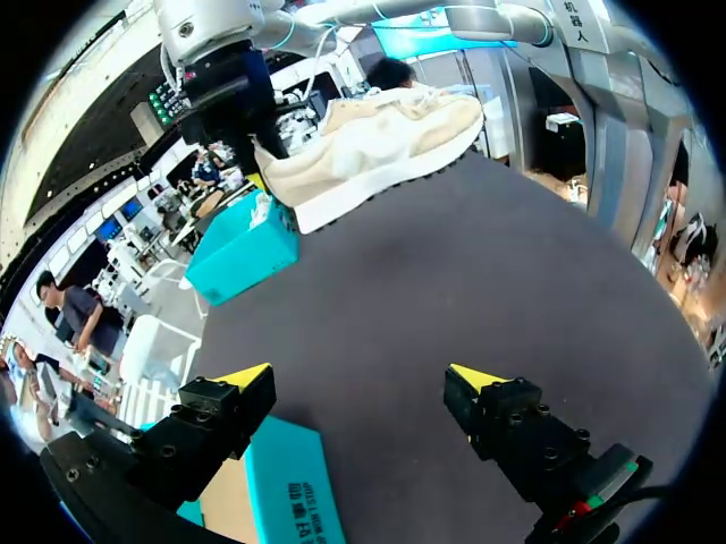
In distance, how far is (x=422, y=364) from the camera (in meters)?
0.306

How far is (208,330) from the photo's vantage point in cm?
54.9

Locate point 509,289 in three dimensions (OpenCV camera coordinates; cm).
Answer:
(23.2, 1.9, 32.3)

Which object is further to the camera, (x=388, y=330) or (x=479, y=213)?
(x=479, y=213)

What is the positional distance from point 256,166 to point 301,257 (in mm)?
371

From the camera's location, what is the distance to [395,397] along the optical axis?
0.288m

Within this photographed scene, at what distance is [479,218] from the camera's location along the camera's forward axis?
453mm

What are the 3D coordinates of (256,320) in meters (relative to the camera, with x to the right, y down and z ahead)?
(-0.233, 0.096, 0.498)

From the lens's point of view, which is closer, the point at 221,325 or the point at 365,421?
the point at 365,421

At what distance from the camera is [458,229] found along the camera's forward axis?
45.3 cm

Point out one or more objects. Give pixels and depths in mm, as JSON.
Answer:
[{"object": "lifted shoe", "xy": [374, 142], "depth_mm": 209}]

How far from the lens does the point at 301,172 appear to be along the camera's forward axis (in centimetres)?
22.7

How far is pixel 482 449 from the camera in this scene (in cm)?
6.1

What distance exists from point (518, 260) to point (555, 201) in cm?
22.8

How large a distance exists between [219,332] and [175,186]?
6149 millimetres

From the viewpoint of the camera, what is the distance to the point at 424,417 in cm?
25.5

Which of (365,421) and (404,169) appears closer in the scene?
(404,169)

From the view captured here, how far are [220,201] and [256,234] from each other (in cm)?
187.9
